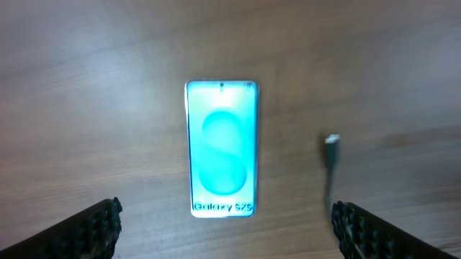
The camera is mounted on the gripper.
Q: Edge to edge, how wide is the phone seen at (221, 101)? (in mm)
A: 69 mm
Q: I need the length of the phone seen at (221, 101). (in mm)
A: 146 mm
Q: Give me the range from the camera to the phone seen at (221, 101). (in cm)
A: 22.6 cm
